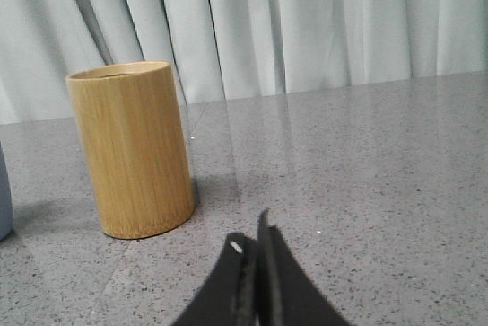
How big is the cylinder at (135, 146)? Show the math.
Physical size ≈ 14.9 cm
Opposite edges: (116, 65), (156, 234)
Apparent size = √((156 − 116)² + (234 − 65)²) = 174 px
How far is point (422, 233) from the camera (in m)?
0.312
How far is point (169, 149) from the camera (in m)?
0.350
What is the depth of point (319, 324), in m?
0.072
